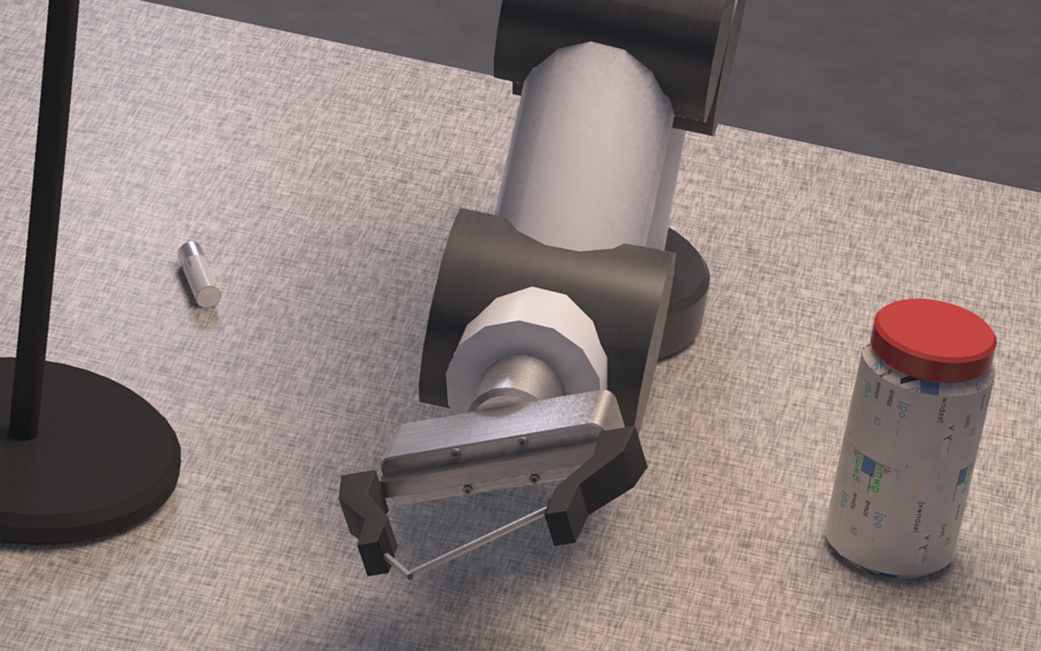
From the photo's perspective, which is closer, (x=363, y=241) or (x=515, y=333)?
(x=515, y=333)

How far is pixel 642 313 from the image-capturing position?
7.056 ft

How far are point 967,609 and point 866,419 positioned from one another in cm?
11.3

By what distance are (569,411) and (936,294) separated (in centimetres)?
49.6

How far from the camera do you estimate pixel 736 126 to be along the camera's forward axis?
15.839ft

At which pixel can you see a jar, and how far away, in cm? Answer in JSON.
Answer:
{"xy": [912, 439], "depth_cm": 218.9}

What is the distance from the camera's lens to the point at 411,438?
2.097 meters

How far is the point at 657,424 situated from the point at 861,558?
0.164m

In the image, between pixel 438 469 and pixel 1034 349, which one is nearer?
pixel 438 469

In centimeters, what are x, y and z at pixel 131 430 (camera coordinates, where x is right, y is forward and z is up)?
(-19.9, 222.0, -5.4)

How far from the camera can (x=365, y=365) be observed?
7.703 feet

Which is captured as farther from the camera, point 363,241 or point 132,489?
point 363,241

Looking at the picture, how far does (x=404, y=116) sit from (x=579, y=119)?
0.442m

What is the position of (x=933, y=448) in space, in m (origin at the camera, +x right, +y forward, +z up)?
(0.209, 2.191, -0.062)

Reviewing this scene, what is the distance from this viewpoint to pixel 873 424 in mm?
2196

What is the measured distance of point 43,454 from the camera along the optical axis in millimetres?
2187

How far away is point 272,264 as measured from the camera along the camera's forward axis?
2432mm

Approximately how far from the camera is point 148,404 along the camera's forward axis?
2.244 m
